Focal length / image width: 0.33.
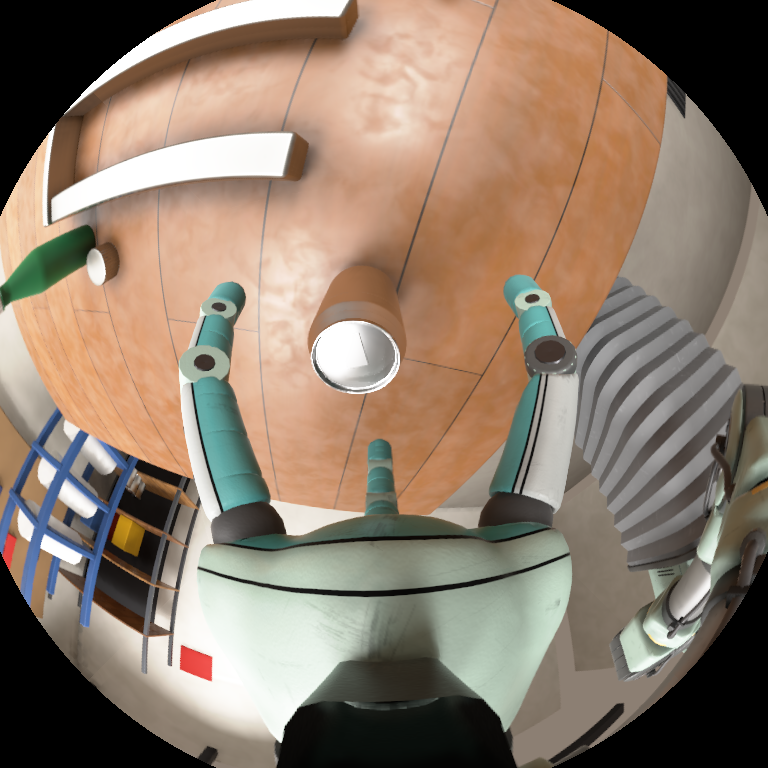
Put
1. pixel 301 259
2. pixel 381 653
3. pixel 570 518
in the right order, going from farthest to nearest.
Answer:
pixel 570 518 > pixel 301 259 > pixel 381 653

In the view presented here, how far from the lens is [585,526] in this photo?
9.623ft

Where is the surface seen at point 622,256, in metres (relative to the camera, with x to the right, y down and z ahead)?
(0.306, -0.163, 0.189)

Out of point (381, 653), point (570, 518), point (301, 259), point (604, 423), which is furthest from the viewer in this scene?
point (570, 518)

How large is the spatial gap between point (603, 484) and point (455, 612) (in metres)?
0.62

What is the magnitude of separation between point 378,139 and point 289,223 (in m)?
0.11

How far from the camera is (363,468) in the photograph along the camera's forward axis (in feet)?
1.48

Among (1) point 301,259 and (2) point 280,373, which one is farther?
(2) point 280,373

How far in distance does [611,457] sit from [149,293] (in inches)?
30.93

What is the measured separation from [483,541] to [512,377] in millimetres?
330

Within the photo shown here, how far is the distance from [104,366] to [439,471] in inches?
27.66

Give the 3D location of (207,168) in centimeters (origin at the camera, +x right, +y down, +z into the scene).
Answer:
(-13.5, -16.5, 10.8)

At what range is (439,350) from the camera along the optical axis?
0.29 metres

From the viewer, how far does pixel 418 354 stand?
0.29 meters

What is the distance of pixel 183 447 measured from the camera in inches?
16.38

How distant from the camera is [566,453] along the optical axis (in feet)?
0.16

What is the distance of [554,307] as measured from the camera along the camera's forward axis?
9.70 inches

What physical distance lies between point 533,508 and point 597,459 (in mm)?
558

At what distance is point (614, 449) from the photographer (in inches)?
12.45

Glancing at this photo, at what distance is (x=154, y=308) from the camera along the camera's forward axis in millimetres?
219

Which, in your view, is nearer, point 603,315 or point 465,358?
point 465,358

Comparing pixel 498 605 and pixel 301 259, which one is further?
pixel 301 259

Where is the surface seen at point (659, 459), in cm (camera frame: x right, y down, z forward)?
(38.1, 10.4, 18.6)
